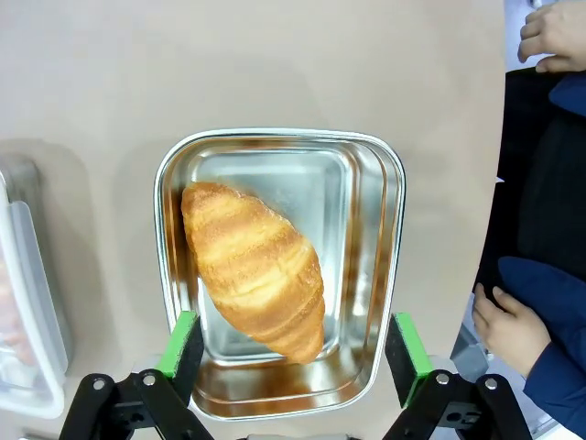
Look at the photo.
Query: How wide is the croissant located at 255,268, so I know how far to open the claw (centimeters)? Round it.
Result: It's about 7 centimeters across.
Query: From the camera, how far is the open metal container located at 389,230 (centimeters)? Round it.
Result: About 19 centimeters.
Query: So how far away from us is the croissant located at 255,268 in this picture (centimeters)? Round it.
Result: Approximately 17 centimeters.
